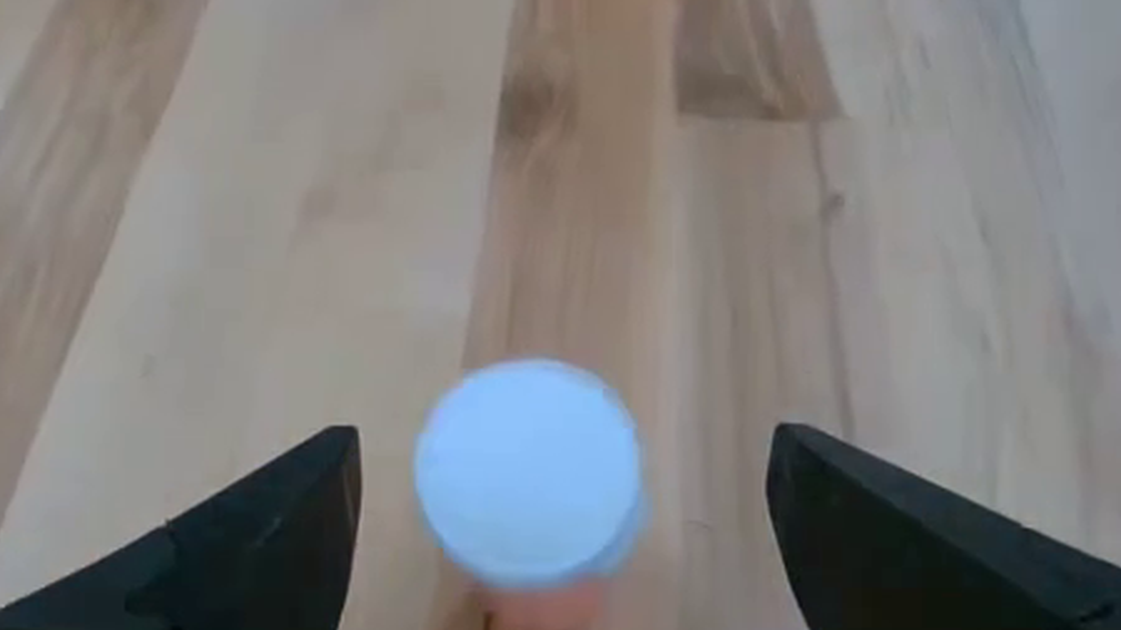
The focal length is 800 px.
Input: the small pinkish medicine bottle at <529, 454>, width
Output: approx. 25mm
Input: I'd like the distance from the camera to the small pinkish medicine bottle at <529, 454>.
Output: approx. 91mm
